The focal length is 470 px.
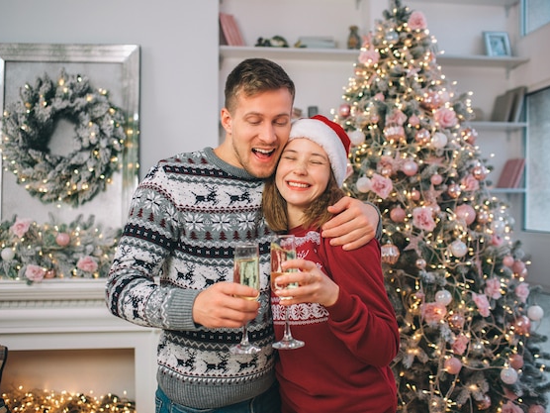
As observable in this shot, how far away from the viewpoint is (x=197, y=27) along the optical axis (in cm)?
353

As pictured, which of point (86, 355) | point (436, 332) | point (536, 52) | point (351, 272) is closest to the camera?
point (351, 272)

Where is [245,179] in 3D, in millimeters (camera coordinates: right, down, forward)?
(-91, -83, 1460)

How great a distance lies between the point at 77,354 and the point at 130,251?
2.19m

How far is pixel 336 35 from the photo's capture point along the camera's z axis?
396cm

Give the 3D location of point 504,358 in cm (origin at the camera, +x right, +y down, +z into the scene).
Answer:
(126, 83, 256)

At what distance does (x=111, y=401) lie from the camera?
296cm

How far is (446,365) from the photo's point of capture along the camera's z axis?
2479 mm

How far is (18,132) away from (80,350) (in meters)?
1.52

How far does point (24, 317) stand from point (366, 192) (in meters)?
2.16

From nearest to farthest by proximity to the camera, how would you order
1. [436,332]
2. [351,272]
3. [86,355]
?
[351,272]
[436,332]
[86,355]

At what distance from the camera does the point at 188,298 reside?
109cm

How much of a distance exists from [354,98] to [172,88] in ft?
4.52

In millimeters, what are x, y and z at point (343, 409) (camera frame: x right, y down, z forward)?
(195, 575, 1324)

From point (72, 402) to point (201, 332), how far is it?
6.94 ft

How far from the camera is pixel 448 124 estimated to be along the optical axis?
272 centimetres

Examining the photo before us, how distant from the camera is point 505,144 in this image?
434 centimetres

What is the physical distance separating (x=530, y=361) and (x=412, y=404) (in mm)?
823

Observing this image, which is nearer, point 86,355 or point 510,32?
point 86,355

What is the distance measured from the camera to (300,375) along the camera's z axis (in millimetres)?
1349

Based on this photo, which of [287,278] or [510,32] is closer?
[287,278]

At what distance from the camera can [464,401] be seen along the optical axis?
2.50 m
